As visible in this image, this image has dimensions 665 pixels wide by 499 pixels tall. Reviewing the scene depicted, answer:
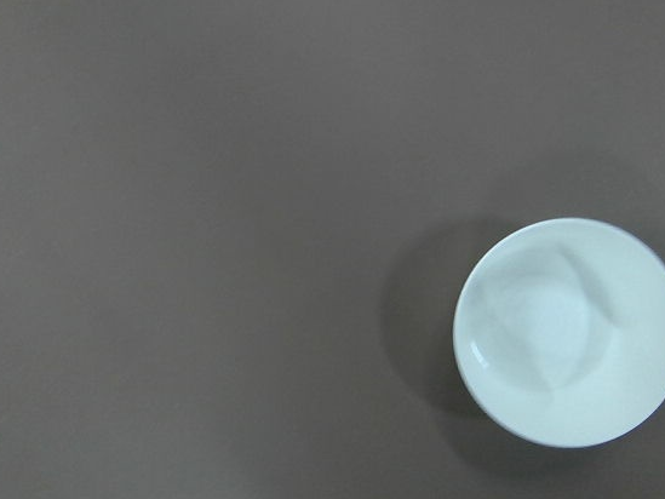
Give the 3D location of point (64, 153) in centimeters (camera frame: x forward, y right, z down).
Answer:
(34.0, -16.2, -5.8)

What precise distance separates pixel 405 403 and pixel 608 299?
0.437 ft

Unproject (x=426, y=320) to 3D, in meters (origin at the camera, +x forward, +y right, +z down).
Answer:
(0.338, 0.057, 0.042)

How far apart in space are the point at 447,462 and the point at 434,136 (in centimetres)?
19.5

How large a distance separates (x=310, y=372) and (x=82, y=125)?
0.665 ft

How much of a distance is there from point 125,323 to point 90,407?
5.5 centimetres

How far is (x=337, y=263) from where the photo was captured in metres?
0.338

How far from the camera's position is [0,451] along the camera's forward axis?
34.4 centimetres

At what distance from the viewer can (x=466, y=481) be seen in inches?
13.36

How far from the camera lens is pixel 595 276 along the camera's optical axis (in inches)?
12.98

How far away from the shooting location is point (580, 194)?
0.334 m

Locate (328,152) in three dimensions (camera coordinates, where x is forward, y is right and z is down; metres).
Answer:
(0.337, -0.002, -0.059)

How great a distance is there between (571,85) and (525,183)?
0.064 meters

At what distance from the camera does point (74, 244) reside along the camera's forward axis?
1.119 ft

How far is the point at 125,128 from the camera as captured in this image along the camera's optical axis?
339 millimetres

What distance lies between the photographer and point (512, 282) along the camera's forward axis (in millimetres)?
328

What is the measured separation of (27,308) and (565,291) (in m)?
0.322

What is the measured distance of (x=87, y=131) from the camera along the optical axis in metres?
0.339
